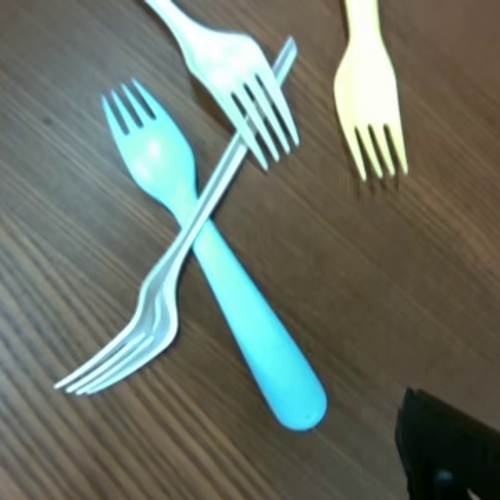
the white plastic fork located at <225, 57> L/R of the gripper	right
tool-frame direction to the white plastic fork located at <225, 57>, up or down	up
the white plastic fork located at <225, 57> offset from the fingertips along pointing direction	122mm
